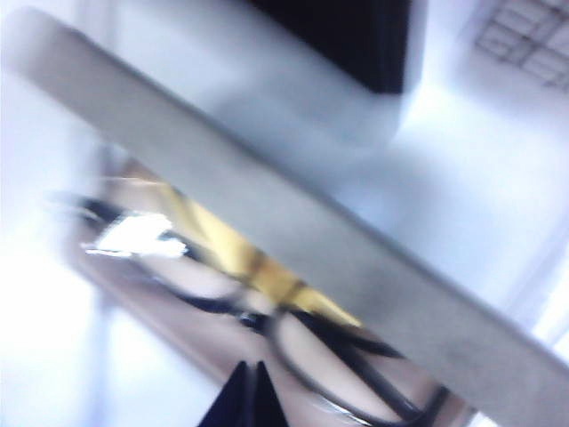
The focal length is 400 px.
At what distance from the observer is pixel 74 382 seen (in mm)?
188

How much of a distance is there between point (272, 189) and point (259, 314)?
94 mm

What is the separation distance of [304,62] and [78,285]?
0.146m

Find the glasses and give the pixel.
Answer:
(292, 342)

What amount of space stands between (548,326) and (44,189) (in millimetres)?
228

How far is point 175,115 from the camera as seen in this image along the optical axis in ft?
0.330

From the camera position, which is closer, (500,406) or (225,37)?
(500,406)

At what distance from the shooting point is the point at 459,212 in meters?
0.164

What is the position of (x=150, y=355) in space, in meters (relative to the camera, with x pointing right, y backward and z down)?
(-0.062, -0.183, 0.064)

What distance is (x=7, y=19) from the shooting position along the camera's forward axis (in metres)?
0.206

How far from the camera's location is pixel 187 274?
18.2 centimetres

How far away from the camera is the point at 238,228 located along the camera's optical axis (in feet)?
0.313

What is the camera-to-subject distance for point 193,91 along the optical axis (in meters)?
0.187

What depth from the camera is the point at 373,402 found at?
16.4 centimetres

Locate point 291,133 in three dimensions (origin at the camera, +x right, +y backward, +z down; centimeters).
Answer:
(0.1, -17.8, -3.4)

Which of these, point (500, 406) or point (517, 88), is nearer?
point (500, 406)

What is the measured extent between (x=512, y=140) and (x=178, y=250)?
14.9cm

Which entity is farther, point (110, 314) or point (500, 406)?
point (110, 314)
